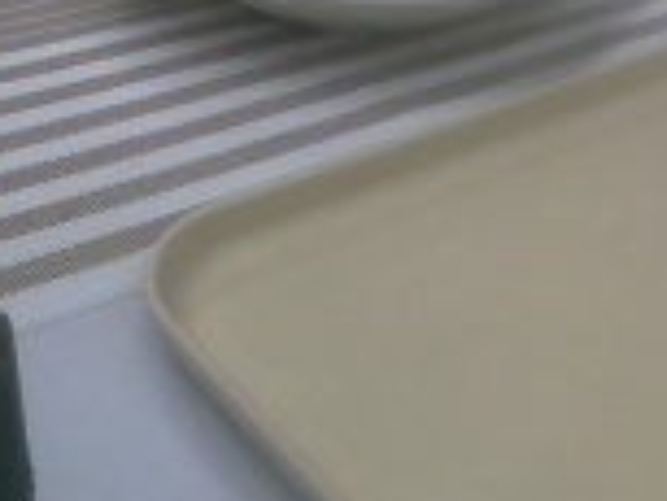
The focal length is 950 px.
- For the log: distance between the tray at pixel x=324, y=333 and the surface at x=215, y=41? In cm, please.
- 17 cm or so.
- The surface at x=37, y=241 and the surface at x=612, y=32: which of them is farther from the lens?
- That would be the surface at x=612, y=32.
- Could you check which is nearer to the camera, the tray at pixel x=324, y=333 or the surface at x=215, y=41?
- The tray at pixel x=324, y=333 is closest.
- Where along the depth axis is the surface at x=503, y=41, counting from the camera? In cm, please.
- I'd estimate 37 cm.
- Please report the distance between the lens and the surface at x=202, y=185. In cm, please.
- I'd say 28 cm.
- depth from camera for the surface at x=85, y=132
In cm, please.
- Depth: 30 cm.
